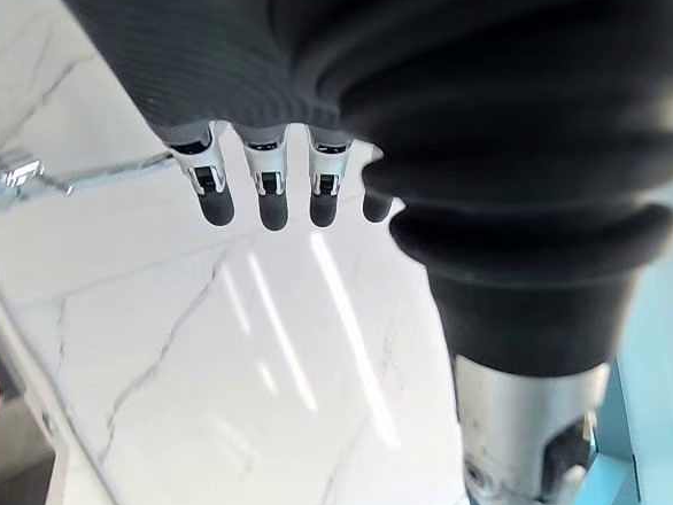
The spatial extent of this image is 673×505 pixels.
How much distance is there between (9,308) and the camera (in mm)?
451

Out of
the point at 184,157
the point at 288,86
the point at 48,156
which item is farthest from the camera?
the point at 48,156

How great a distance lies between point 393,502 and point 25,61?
1055 millimetres

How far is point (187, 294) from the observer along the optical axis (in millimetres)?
571

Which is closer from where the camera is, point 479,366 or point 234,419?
point 479,366

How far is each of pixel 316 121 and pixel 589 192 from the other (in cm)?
7.3

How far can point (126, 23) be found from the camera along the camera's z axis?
67 mm

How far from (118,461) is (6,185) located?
40.6 centimetres

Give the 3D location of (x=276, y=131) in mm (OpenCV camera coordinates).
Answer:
(-28, -56, 163)

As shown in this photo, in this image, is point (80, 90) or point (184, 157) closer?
point (184, 157)

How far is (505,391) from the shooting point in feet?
0.23

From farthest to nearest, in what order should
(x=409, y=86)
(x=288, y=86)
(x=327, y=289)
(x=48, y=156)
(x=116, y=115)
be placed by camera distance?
(x=327, y=289)
(x=116, y=115)
(x=48, y=156)
(x=288, y=86)
(x=409, y=86)

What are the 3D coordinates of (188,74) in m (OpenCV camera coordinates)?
(-0.034, -0.041, 0.082)

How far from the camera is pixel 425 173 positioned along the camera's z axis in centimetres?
6.0

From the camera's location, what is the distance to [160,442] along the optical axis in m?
0.54

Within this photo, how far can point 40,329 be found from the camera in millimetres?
467

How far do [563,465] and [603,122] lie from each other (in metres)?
0.07

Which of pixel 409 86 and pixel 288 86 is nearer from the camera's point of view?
pixel 409 86

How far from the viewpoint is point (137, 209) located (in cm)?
53.8

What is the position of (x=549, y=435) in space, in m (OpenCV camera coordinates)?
(0.044, 0.038, 0.070)

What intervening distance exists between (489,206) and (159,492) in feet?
2.21

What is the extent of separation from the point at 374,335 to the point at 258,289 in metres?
0.30

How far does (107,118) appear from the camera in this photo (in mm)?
524
